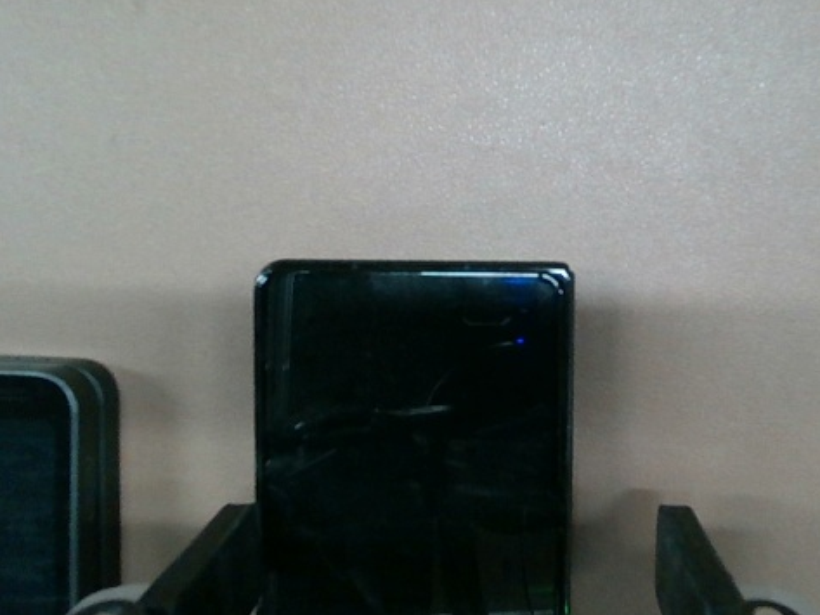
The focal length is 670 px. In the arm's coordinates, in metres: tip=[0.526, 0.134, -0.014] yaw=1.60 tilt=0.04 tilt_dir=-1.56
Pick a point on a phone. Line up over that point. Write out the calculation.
Phone: pixel (416, 385)
Where the gripper would land: (459, 521)
Error right in the image ≈ -0.006 m
Error up in the image ≈ 0.040 m
Image right, in the arm's axes = (cos(yaw), sin(yaw)) = (cos(1.60), sin(1.60)) = (-0.029, 1.000)
Image up, in the arm's axes = (-sin(yaw), cos(yaw)) = (-1.000, -0.029)
Move = error right × image right + error up × image up = -0.006 × (-0.029, 1.000) + 0.040 × (-1.000, -0.029) = (-0.040, -0.007) m
Target = tip + move = (0.526, 0.134) + (-0.040, -0.007) = (0.486, 0.127) m
Length of the move = √((-0.040)² + (-0.007)²) = 0.041 m
Lined up to begin with (within 0.02 m)? 0.041 ≥ 0.02, so no
